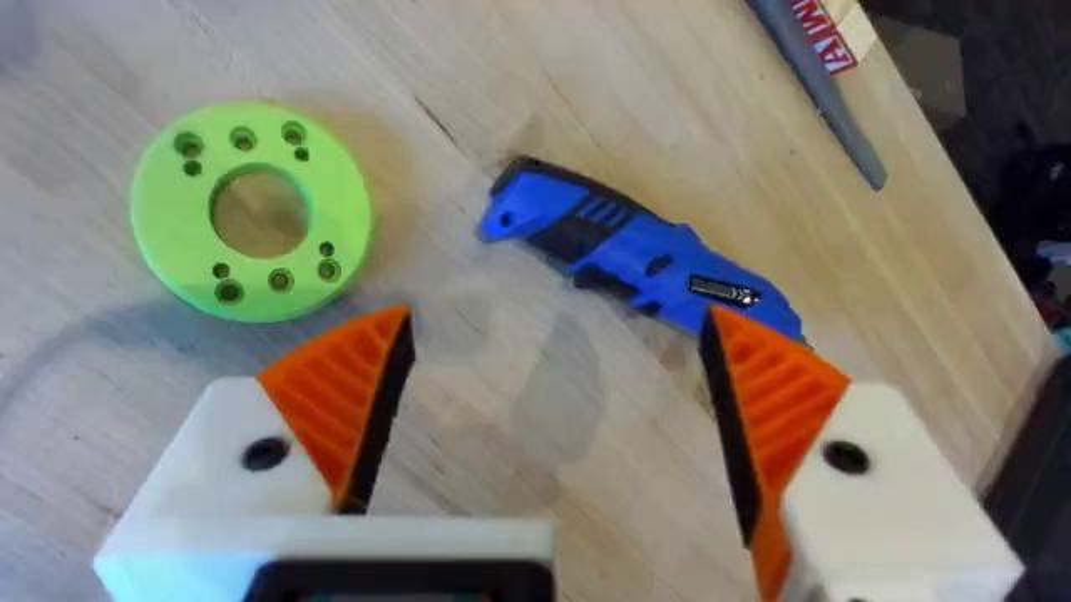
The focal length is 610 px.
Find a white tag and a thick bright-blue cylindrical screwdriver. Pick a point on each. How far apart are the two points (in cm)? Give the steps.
White tag: pixel (830, 25), depth: about 40.2 cm
Thick bright-blue cylindrical screwdriver: pixel (628, 260), depth: about 29.4 cm
Offset across the image: about 21.8 cm
Depth offset = 40.2 - 29.4 = 10.8 cm
Straight-line distance = sqrt(offset across the image^2 + depth offset^2) = sqrt(21.8^2 + 10.8^2) = 24.3 cm
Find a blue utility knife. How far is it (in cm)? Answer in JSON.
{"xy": [722, 293], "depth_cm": 30.3}
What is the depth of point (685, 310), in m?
0.308
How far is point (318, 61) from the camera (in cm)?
27.5
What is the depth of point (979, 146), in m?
2.046
